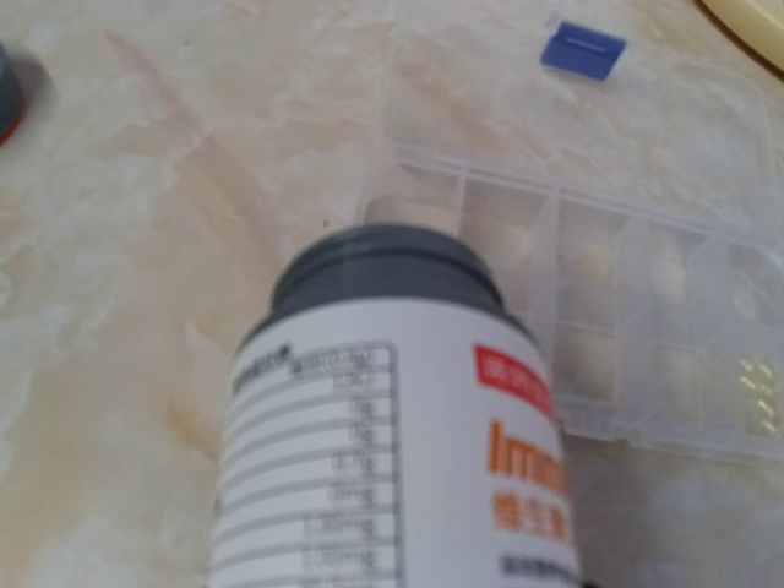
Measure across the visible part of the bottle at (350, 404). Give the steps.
Actual span ~ 4.7 cm
Edges: (229, 404), (553, 404)
Apparent span = 553 - 229 = 324 px
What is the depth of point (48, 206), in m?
0.162
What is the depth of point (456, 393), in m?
0.074
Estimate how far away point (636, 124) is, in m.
0.213
